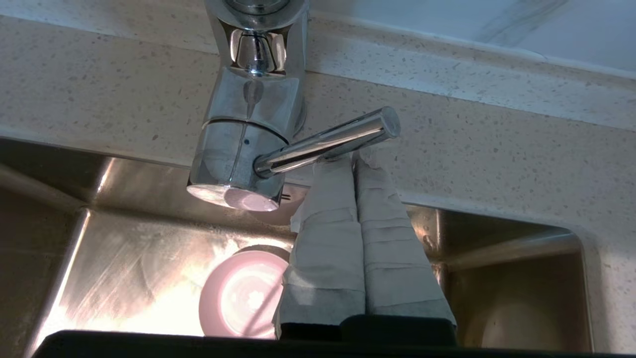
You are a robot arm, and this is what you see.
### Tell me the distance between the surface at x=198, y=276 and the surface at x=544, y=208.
37.8 centimetres

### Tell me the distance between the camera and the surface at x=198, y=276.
40.0 centimetres

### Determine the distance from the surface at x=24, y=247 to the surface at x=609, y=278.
53.8 centimetres

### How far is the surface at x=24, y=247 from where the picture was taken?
33.3 centimetres

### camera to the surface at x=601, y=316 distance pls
23.6 centimetres

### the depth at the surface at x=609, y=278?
23.8 centimetres

